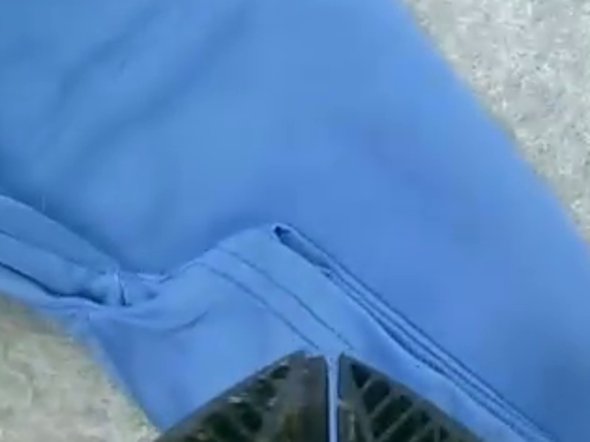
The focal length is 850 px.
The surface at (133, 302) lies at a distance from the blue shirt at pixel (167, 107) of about 53 mm.
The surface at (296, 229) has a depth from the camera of 235 mm.
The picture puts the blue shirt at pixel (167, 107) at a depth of 231 mm.
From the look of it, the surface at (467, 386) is 230 mm from the camera.
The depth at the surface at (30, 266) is 228 mm.
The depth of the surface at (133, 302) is 232 mm.
